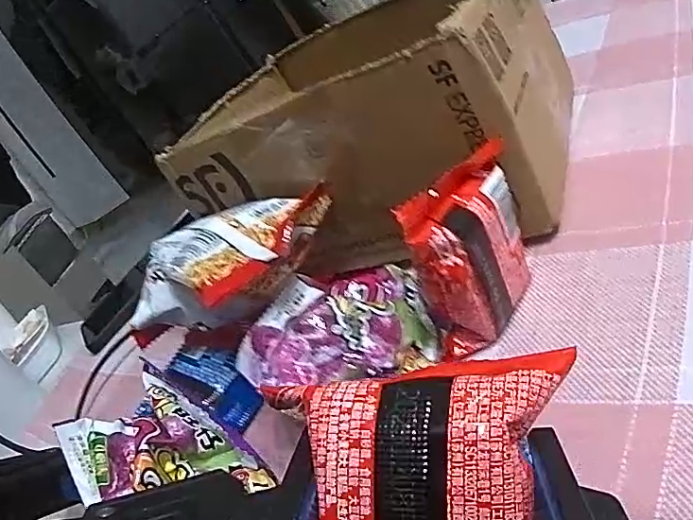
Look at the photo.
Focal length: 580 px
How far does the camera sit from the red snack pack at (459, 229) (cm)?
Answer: 20.4
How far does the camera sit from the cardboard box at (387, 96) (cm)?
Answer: 22.3
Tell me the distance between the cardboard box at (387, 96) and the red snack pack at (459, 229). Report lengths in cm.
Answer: 6.6
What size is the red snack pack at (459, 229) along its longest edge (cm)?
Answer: 6.5
